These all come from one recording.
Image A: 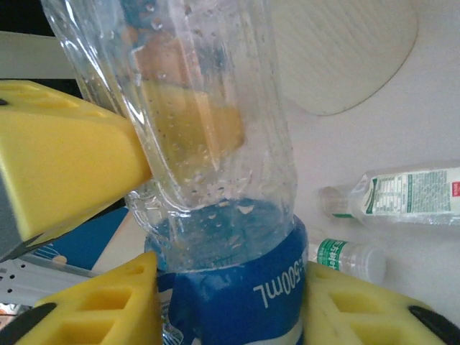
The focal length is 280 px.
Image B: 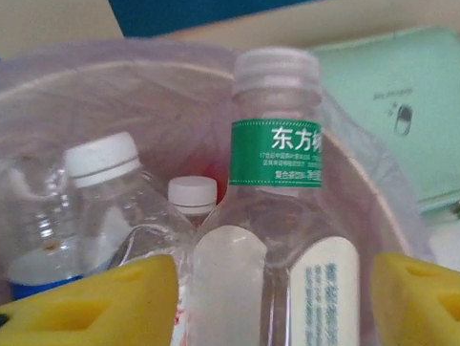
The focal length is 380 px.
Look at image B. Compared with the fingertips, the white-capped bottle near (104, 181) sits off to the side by 3.3 inches left.
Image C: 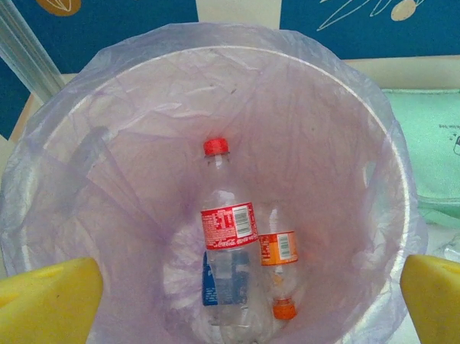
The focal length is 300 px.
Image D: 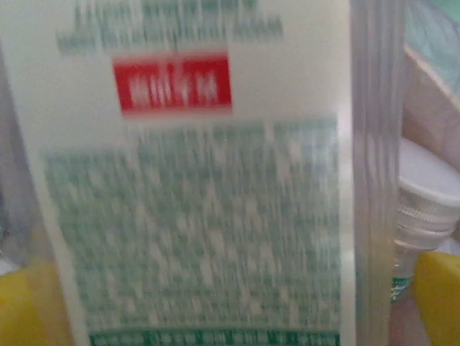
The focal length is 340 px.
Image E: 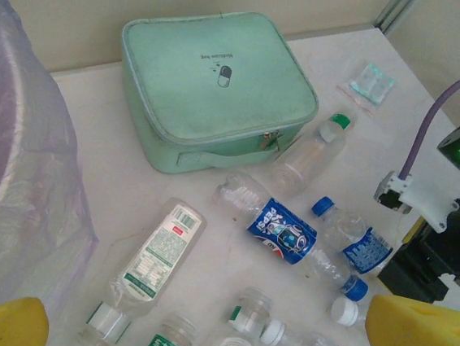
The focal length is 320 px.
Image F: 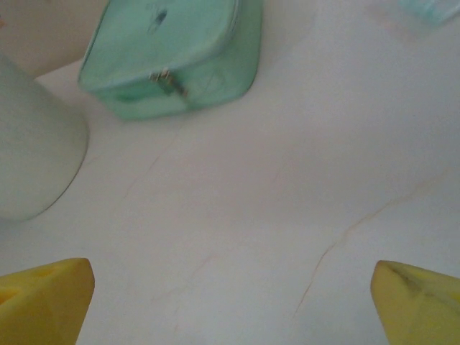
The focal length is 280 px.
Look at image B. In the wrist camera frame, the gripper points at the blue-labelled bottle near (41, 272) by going down.
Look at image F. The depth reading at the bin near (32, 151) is 15.5 inches.
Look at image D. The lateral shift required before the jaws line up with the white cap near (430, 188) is 1.8 inches right.
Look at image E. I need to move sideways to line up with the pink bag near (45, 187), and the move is 2.7 inches left.
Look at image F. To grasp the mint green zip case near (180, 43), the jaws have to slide left.
